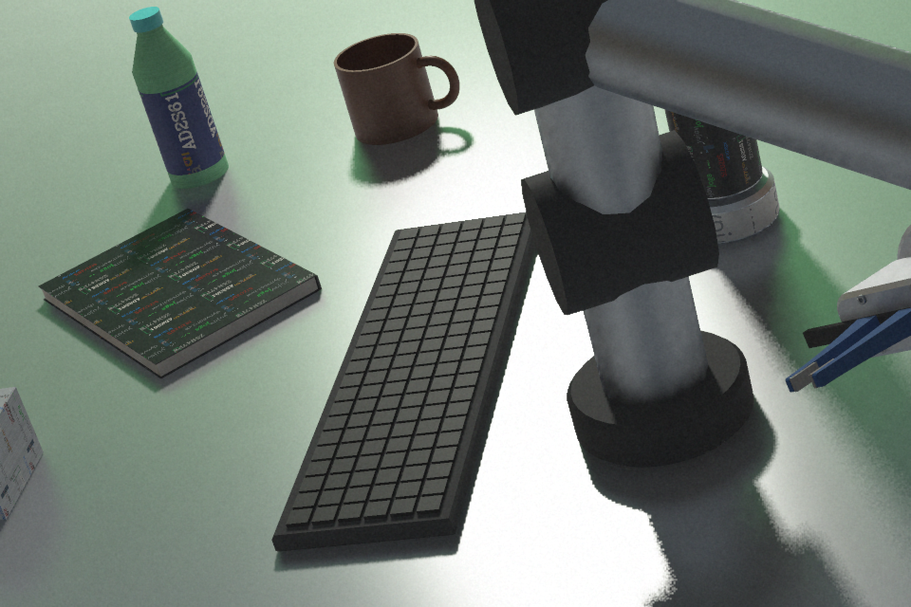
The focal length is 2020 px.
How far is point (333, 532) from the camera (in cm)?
138.1
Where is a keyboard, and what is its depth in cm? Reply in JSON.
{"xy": [413, 389], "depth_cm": 150.9}
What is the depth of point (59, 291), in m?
1.81
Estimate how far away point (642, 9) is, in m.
1.20
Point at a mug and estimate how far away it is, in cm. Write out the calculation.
Location: (391, 88)
Endpoints: (345, 101), (454, 68)
Apparent span = √((454 - 345)² + (101 - 68)²) = 114 px
True span ≈ 10.9 cm
Distance = focal length × true span / apparent span = 2020 × 10.9 / 114 = 193.1 cm
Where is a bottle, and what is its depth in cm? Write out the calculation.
Location: (176, 103)
Endpoints: (142, 8), (203, 184)
Apparent span = √((203 - 142)² + (184 - 8)²) = 186 px
True span ≈ 18.0 cm
Distance = focal length × true span / apparent span = 2020 × 18.0 / 186 = 195.5 cm
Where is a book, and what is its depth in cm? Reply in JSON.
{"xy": [178, 291], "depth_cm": 175.2}
